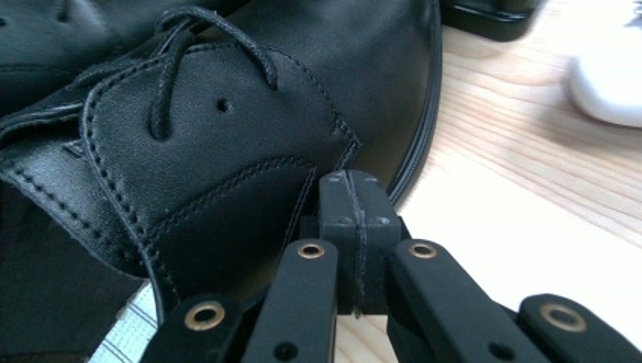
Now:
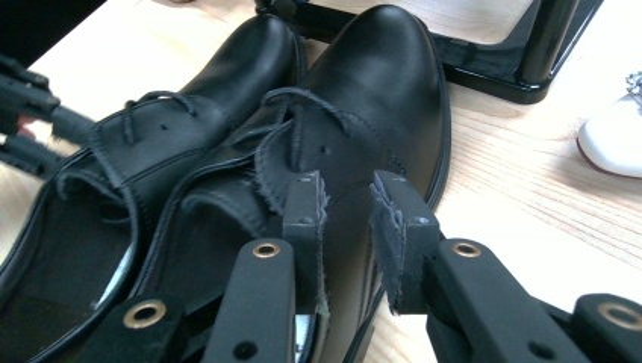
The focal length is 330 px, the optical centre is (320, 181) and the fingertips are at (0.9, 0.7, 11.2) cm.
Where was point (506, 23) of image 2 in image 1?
out of view
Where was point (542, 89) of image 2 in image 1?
[524, 22]
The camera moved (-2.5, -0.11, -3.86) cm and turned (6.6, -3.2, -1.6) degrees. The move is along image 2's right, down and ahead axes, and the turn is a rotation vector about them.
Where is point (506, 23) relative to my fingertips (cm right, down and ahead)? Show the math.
In image 1: out of view, so can't triangulate
Estimated depth ≈ 24.5 cm
Right of the camera ≈ 14.0 cm
Down from the camera ≈ -11.9 cm
Offset = (right, down, depth) − fingertips = (14.0, -11.9, 24.5) − (0.9, 0.7, 11.2) = (13.1, -12.6, 13.3) cm
Between the fingers? no
